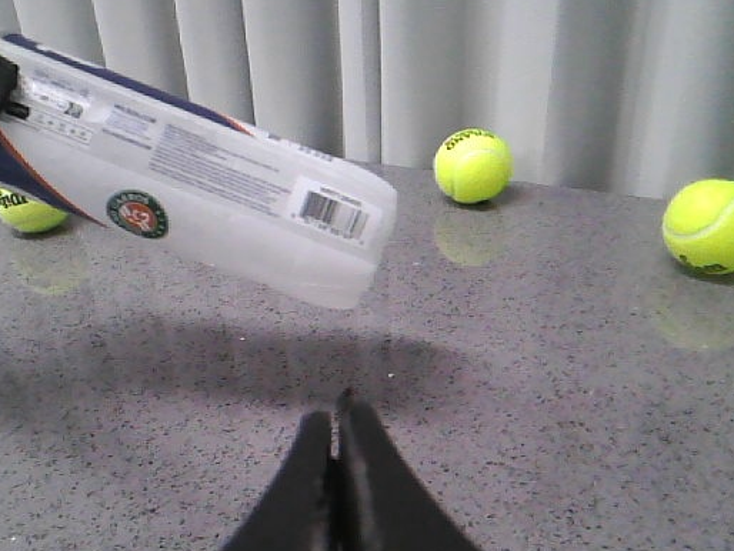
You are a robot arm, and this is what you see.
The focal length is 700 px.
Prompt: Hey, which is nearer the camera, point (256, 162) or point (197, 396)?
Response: point (256, 162)

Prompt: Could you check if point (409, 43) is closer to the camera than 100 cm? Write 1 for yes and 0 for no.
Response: 1

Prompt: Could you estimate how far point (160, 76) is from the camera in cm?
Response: 88.3

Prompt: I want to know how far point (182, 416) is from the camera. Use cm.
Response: 39.9

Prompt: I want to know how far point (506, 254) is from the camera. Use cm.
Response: 56.3

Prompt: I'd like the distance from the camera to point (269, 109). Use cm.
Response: 81.5

